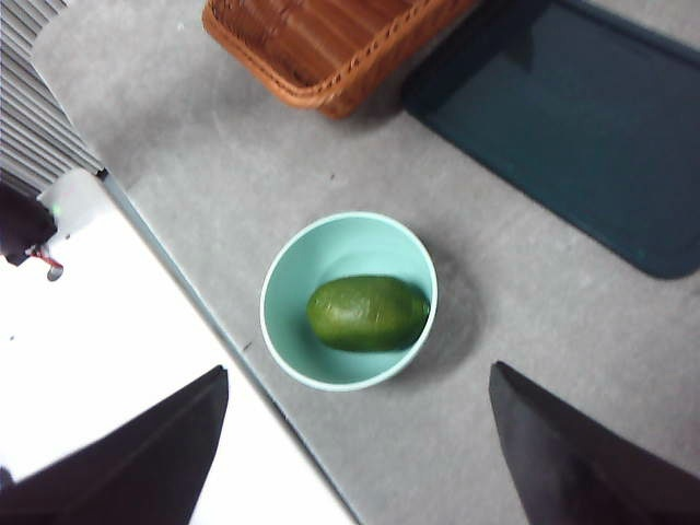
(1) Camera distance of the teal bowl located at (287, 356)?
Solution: ~32.1 cm.
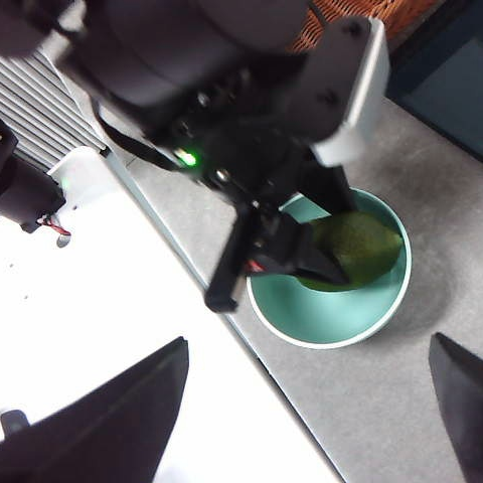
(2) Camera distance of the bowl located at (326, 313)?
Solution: ~35.4 cm.
